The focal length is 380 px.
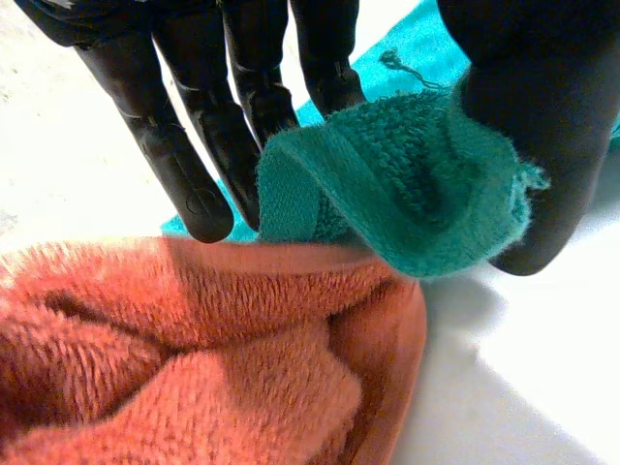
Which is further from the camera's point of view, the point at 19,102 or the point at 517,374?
the point at 19,102

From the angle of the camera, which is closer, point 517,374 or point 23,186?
point 517,374

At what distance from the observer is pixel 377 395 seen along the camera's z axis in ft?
0.382

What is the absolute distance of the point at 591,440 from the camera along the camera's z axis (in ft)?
0.306

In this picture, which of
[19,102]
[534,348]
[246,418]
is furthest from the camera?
[19,102]

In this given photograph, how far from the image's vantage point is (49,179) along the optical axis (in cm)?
55.3

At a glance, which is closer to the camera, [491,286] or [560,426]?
[560,426]

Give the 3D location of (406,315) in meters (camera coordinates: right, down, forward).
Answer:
(0.032, 0.027, 0.128)

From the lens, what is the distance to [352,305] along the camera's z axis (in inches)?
4.82

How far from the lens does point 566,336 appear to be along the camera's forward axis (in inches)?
4.43

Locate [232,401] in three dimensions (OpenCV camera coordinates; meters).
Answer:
(-0.019, 0.040, 0.091)

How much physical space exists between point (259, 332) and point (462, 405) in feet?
0.211

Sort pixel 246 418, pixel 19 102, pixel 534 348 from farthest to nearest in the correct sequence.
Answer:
pixel 19 102, pixel 534 348, pixel 246 418

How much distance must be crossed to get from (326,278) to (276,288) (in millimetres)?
15

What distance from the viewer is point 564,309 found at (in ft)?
0.388

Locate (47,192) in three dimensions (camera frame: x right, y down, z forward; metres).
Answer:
(-0.388, -0.064, 0.557)

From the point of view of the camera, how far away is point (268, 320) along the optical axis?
0.359ft

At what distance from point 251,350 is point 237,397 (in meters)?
0.015

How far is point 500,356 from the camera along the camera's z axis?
0.386 feet

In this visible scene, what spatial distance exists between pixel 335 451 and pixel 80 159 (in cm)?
60.5

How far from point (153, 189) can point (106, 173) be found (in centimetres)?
8.4

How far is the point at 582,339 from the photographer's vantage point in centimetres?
11.0

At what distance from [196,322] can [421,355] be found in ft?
0.245
